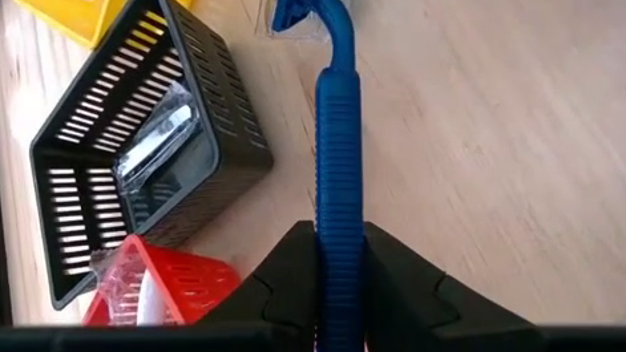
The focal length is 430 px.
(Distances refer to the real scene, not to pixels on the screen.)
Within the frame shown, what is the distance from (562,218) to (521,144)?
2.7cm

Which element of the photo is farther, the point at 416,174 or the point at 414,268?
the point at 416,174

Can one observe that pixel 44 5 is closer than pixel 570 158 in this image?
No

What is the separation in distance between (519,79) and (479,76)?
0.014 metres

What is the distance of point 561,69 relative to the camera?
143 mm

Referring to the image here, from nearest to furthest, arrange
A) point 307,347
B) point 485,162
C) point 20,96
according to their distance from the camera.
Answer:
point 307,347 < point 485,162 < point 20,96

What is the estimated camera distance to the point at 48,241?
24.2 cm

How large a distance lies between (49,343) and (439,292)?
55 millimetres

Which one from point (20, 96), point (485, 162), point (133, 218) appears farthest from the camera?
point (20, 96)

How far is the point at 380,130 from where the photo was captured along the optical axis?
17.9 centimetres

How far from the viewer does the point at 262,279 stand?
75 millimetres

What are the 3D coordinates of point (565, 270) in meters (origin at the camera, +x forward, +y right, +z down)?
(0.137, 0.079, 0.030)

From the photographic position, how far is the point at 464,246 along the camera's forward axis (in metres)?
0.156

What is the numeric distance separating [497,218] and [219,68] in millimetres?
140

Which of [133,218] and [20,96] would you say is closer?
[133,218]

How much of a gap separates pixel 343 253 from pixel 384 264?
1.2 centimetres

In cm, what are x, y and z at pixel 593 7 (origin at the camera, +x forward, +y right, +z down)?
(13.9, 8.9, -5.4)

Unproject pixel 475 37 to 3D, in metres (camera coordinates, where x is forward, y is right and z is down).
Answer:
(0.160, 0.060, -0.051)

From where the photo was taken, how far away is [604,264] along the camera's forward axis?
132 mm

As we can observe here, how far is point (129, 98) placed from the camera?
256 millimetres

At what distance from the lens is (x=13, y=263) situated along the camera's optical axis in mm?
398

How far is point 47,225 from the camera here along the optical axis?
0.247m

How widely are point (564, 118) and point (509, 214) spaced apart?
0.035 m
